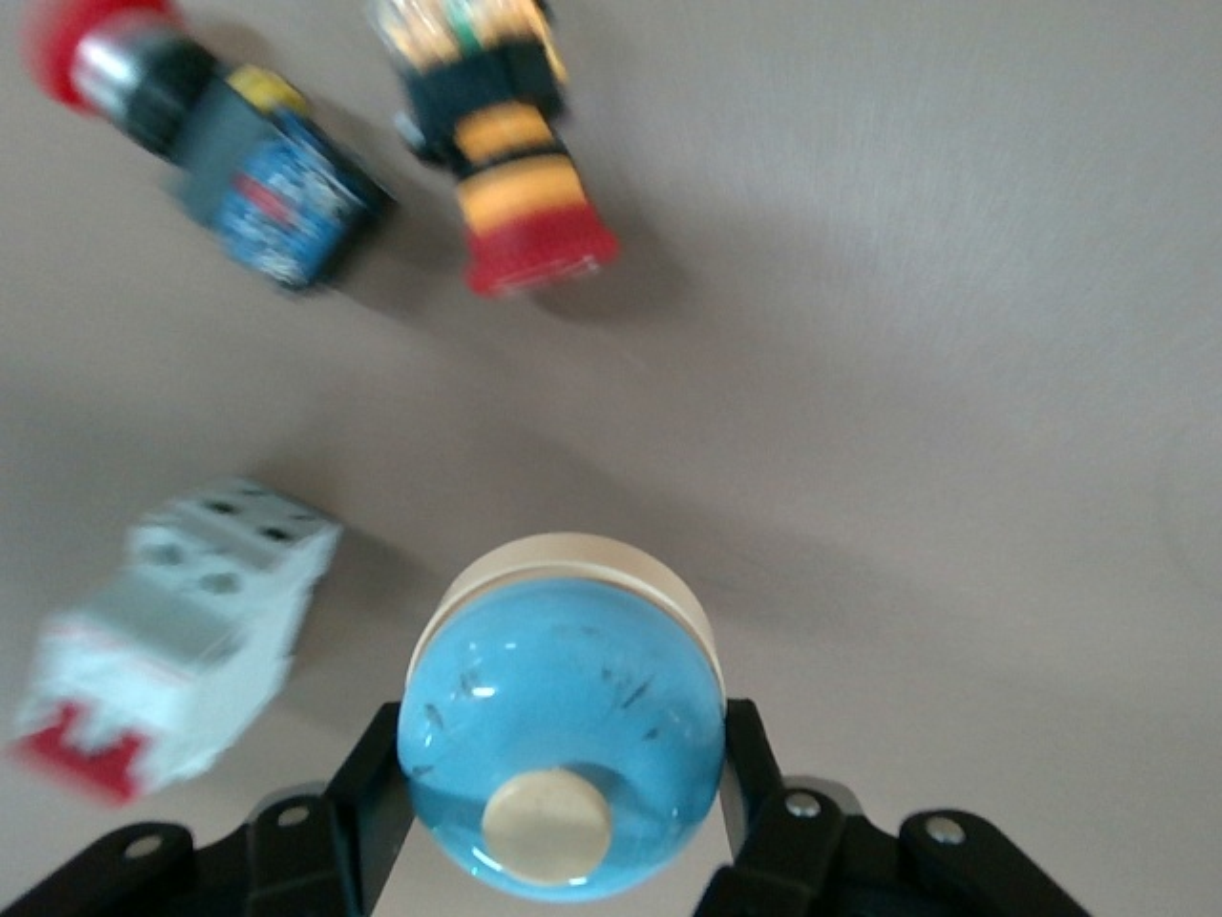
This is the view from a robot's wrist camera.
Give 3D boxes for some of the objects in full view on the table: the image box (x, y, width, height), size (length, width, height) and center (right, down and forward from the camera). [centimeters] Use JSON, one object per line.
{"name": "white circuit breaker", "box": [17, 478, 325, 324], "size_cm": [6.8, 6.1, 7.0], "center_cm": [-12.3, 4.1, 21.0]}

